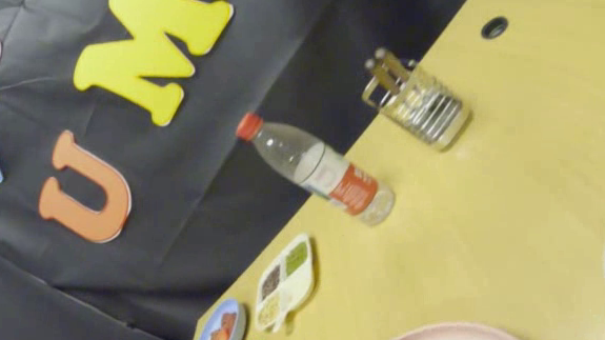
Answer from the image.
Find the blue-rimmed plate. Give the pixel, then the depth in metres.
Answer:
(219, 334), 0.633 m
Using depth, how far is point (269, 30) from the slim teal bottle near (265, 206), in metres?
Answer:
Slim teal bottle not visible.
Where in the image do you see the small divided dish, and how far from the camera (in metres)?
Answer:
(285, 281), 0.564 m
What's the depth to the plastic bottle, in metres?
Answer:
0.421
